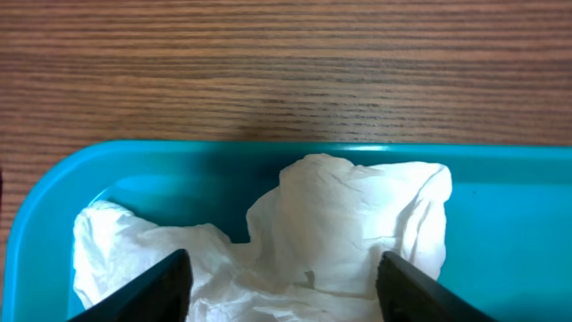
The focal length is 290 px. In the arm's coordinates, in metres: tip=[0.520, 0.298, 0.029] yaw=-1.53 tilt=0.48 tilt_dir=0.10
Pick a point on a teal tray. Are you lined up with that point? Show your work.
Teal tray: at (500, 223)
Where the gripper would land: (283, 263)
Offset right in the image ≈ 0.090 m
Offset up in the image ≈ 0.010 m
Image right, in the arm's axes = (cos(yaw), sin(yaw)) = (cos(-1.53), sin(-1.53)) = (0.041, -0.999)
Image up, in the arm's axes = (-sin(yaw), cos(yaw)) = (0.999, 0.041)
Move = offset right × image right + offset up × image up = 0.090 × (0.041, -0.999) + 0.010 × (0.999, 0.041) = (0.014, -0.089) m
Goal = tip + move = (0.520, 0.298) + (0.014, -0.089) = (0.534, 0.209) m
Distance to move = √(0.014² + (-0.089)²) = 0.090 m
Lined up (within 0.02 m)? 0.090 ≥ 0.02, so no
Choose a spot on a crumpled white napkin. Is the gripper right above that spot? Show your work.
Crumpled white napkin: at (340, 233)
Where the gripper would land: (283, 263)
Offset right in the image ≈ 0.018 m
Offset up in the image ≈ 0.011 m
Image right, in the arm's axes = (cos(yaw), sin(yaw)) = (cos(-1.53), sin(-1.53)) = (0.041, -0.999)
Image up, in the arm's axes = (-sin(yaw), cos(yaw)) = (0.999, 0.041)
Move = offset right × image right + offset up × image up = 0.018 × (0.041, -0.999) + 0.011 × (0.999, 0.041) = (0.012, -0.018) m
Goal = tip + move = (0.520, 0.298) + (0.012, -0.018) = (0.532, 0.280) m
Distance to move = √(0.012² + (-0.018)²) = 0.022 m
Lined up (within 0.02 m)? 0.022 ≥ 0.02, so no
